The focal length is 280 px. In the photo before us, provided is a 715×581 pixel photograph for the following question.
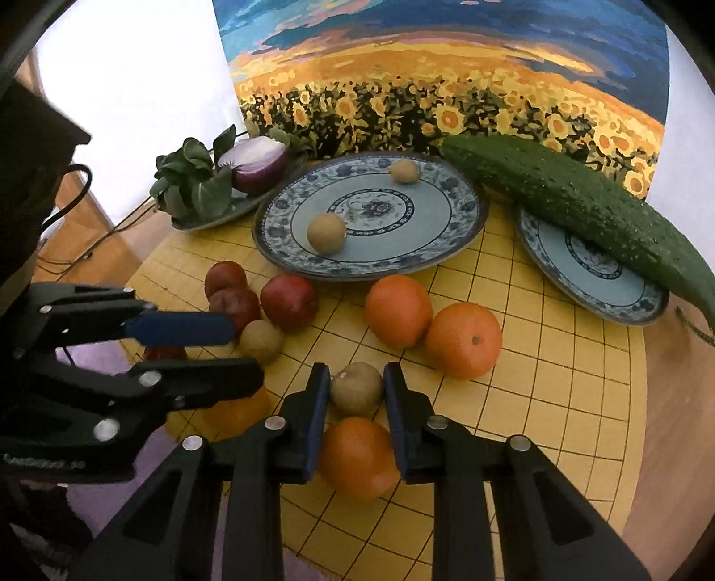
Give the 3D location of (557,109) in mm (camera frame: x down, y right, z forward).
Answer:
(-161, 169, 144)

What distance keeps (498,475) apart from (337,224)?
0.151 m

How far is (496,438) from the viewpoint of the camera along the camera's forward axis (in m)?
0.101

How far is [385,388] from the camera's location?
0.107m

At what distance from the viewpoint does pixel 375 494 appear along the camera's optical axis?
0.083 m

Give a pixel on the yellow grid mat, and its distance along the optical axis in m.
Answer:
(559, 402), 0.102 m

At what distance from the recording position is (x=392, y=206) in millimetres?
202

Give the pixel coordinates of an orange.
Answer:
(358,458)

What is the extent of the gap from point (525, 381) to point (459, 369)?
42 millimetres

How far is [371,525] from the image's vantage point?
0.087 m

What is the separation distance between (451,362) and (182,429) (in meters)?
0.151

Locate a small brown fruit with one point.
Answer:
[356,388]

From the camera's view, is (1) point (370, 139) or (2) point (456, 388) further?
(1) point (370, 139)

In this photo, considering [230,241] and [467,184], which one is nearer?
[467,184]

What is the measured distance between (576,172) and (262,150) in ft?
0.893

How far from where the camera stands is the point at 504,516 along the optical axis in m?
0.048

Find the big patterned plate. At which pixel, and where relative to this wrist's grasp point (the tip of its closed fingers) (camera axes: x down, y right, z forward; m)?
(447, 250), offset (-0.063, 0.048, 0.016)

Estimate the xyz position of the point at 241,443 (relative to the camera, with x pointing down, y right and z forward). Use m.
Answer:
(0.041, -0.033, 0.066)

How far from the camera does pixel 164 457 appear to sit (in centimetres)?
10.7

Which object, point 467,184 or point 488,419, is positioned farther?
point 467,184

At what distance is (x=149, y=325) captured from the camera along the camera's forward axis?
0.103 metres
